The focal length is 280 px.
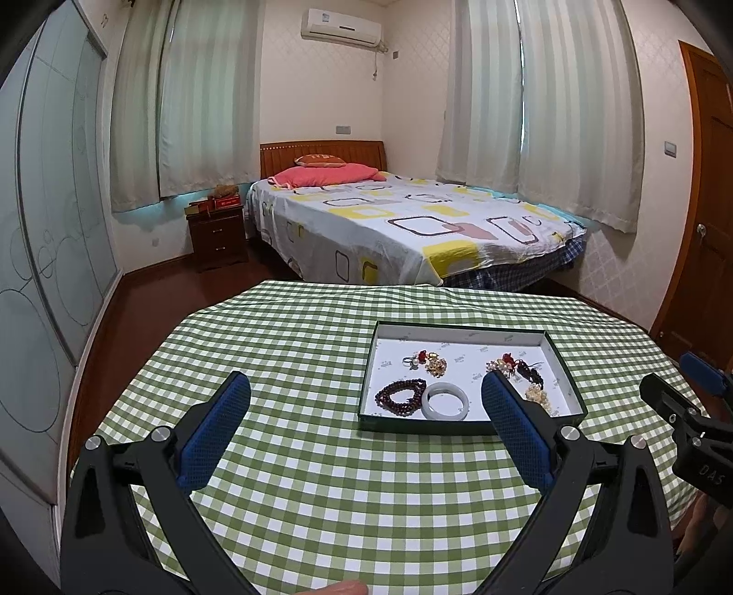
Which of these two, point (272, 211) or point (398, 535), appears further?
point (272, 211)

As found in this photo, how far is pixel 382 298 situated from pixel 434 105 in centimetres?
234.2

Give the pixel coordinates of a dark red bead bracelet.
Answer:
(401, 397)

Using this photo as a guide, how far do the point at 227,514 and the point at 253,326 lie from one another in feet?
1.247

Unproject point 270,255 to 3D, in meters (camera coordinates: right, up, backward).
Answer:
(-0.815, 0.334, -2.266)

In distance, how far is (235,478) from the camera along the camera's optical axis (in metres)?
0.257

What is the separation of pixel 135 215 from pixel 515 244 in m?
2.671

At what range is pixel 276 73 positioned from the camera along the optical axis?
1892mm

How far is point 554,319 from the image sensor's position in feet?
1.798

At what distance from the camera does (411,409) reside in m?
0.357

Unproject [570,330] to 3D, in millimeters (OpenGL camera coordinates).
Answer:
(458, -79, -513)

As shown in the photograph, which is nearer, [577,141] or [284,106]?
[577,141]

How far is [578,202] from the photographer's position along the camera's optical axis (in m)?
1.304

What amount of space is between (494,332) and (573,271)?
1.592m

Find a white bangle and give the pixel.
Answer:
(445,402)

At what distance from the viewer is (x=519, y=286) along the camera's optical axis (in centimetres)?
108.9

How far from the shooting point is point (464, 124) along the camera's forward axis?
6.064 feet

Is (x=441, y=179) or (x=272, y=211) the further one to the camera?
(x=441, y=179)

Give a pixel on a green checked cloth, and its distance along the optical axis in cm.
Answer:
(321, 481), 26.8 cm

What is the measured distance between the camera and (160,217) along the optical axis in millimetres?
1864
